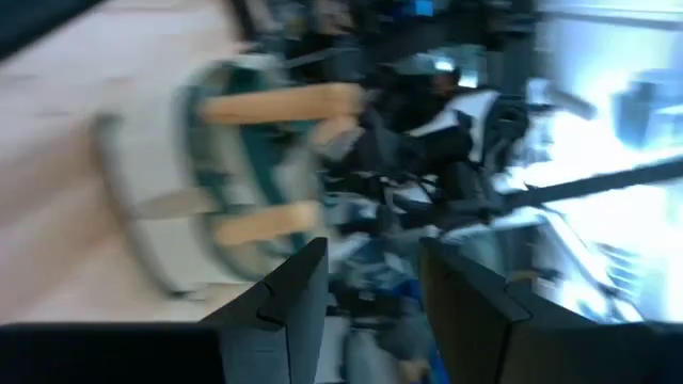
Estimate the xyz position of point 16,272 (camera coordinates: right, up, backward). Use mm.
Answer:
(-194, -46, -203)

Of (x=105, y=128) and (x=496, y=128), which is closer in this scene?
(x=105, y=128)

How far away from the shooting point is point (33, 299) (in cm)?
20.8

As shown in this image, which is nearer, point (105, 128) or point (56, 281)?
point (56, 281)

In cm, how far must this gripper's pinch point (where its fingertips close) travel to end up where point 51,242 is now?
23.3

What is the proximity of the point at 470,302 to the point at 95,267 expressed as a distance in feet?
0.91

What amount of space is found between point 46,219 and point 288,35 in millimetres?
575

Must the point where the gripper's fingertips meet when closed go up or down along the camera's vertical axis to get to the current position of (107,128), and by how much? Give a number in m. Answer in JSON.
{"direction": "up", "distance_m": 0.075}

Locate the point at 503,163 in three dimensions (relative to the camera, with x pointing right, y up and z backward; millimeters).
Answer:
(218, 43, -471)

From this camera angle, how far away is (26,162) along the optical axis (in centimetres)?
22.0

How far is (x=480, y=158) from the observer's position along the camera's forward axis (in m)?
0.47

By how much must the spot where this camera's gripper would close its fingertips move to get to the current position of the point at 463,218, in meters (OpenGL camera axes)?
(0.147, -0.011, -0.342)

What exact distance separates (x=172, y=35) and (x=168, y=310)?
30.7 centimetres

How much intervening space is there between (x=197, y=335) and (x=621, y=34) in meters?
3.98

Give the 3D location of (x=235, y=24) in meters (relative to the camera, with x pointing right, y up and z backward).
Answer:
(-0.181, 0.285, -0.572)

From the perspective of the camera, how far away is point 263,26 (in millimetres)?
632

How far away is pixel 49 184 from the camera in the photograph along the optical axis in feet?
0.76

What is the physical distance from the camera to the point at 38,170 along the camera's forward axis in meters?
0.23

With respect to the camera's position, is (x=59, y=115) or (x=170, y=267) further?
(x=170, y=267)

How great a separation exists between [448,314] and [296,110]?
16.3cm

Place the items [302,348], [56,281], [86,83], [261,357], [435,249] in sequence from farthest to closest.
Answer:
[86,83] → [56,281] → [435,249] → [302,348] → [261,357]

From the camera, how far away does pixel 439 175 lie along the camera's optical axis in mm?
468

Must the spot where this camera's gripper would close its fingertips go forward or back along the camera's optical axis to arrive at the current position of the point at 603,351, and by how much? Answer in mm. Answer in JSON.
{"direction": "back", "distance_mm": 71}

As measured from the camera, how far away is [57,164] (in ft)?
0.79

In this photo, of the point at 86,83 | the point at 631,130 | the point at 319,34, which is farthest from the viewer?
the point at 631,130

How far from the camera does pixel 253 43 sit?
2.014 feet

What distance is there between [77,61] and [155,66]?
0.10 meters
